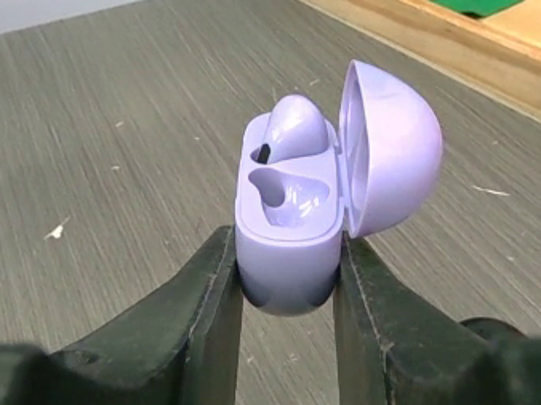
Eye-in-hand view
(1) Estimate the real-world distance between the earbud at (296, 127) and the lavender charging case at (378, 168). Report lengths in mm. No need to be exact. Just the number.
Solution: 28
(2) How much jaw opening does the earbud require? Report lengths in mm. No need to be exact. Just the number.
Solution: 13
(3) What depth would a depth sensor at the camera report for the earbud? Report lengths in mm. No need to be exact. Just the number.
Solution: 130
